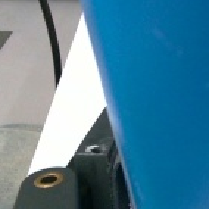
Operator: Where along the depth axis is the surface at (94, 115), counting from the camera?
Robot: 28.7cm
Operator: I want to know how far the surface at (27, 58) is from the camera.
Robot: 159.3cm
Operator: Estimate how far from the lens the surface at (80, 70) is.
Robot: 34.0cm
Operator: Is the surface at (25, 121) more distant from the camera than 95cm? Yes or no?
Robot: yes
